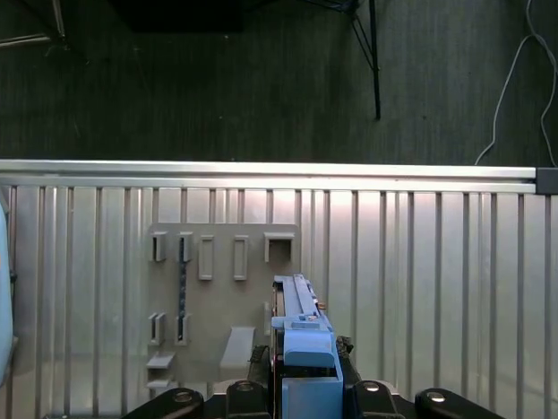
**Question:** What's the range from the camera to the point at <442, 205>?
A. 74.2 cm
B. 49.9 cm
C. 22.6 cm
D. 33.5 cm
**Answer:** B.

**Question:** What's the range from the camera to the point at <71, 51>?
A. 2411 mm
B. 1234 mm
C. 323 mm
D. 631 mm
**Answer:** B.

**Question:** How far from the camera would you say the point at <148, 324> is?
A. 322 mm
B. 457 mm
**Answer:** B.

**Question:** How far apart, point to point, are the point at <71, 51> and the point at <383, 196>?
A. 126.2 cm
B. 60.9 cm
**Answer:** A.

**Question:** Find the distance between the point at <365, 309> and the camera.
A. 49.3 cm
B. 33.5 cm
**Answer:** A.

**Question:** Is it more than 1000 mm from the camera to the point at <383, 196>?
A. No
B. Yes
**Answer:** A.

